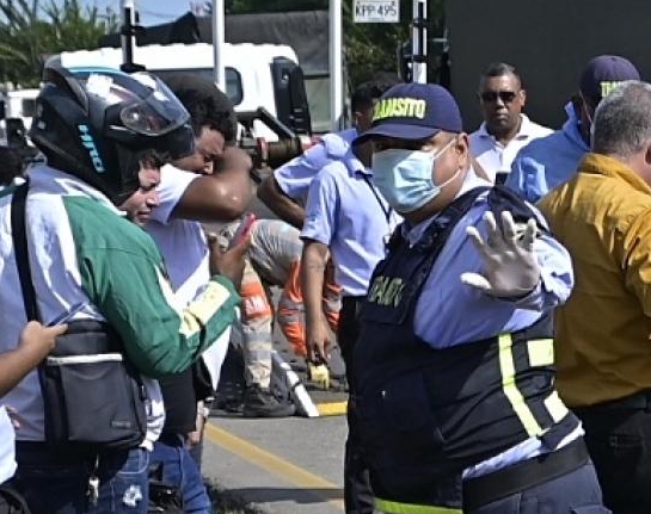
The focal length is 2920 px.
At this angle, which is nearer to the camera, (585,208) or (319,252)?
(585,208)

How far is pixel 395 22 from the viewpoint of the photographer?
21.0 metres

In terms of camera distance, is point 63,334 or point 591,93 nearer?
point 63,334

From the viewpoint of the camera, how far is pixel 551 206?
26.9 feet

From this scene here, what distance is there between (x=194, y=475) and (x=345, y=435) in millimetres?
7709

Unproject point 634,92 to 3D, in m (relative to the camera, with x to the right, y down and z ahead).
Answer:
(0.86, -0.46, 8.09)

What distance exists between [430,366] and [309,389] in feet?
41.2

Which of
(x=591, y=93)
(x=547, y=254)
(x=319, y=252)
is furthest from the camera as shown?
(x=319, y=252)

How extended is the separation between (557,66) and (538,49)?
621mm

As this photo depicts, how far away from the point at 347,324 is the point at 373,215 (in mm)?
541

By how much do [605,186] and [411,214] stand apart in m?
1.22

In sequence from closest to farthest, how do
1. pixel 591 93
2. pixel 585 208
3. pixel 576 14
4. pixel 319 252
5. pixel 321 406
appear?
pixel 585 208 < pixel 591 93 < pixel 319 252 < pixel 321 406 < pixel 576 14

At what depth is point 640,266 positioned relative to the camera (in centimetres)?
768

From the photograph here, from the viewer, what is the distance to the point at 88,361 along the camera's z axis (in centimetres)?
648

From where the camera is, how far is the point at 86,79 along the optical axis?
6.80 m

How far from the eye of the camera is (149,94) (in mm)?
6858

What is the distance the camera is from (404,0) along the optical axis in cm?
5638

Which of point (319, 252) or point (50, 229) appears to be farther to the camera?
point (319, 252)

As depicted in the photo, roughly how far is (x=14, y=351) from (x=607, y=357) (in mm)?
2361

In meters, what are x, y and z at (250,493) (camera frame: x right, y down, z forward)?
(-0.36, 1.14, 14.02)

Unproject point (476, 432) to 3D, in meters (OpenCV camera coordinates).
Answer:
(0.33, 0.38, 6.39)

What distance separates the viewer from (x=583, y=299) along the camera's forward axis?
7.99 metres

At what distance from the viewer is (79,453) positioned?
658cm
